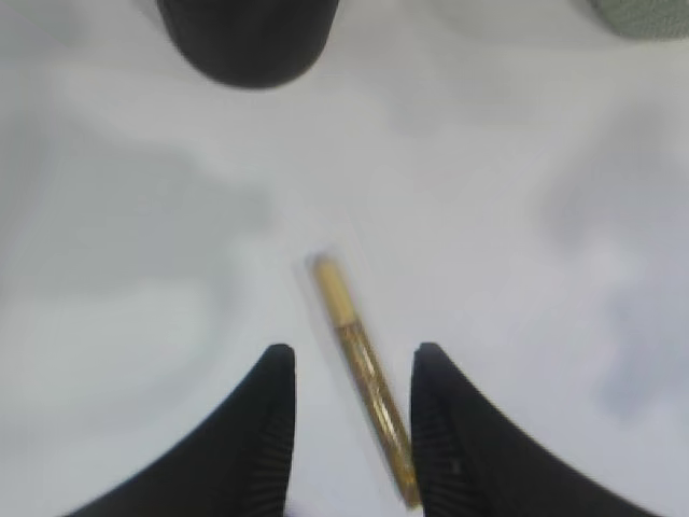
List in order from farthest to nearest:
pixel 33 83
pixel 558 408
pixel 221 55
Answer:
pixel 558 408
pixel 33 83
pixel 221 55

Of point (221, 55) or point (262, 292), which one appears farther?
point (262, 292)

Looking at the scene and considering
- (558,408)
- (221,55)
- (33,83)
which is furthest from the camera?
(558,408)

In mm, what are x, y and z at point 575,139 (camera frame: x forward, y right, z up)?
(286, 123, 54)

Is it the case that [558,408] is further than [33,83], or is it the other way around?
[558,408]

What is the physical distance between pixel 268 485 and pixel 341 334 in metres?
0.16

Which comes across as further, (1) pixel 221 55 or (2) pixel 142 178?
(2) pixel 142 178

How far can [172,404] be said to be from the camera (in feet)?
0.80

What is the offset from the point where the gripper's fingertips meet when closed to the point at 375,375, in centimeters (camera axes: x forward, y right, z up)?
(13.2, 1.2, -3.2)

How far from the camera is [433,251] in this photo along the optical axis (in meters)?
0.27

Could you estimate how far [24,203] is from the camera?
236 millimetres

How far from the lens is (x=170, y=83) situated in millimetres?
251

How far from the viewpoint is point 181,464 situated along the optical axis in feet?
0.24

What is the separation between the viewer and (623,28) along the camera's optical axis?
0.28 metres

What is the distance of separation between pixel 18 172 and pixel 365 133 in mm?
159

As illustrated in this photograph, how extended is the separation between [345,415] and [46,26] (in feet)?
0.74

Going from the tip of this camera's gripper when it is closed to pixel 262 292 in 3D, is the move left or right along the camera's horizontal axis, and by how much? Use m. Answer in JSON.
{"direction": "left", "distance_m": 0.042}

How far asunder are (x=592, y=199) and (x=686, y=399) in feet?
0.39

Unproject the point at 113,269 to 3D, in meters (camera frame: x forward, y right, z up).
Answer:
(0.241, -0.105, -0.013)

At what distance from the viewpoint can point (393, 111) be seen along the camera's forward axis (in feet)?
0.88

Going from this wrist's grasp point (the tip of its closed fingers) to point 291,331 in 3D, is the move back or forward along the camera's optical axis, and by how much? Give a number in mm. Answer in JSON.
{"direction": "forward", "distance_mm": 133}

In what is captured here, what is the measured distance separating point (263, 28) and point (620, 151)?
8.19 inches

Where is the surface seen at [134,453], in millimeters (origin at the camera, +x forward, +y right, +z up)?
(239, -94, -95)

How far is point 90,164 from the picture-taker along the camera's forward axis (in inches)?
9.53

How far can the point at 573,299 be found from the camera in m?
0.28

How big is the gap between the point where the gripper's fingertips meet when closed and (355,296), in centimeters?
14.0

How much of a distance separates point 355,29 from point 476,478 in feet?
0.79
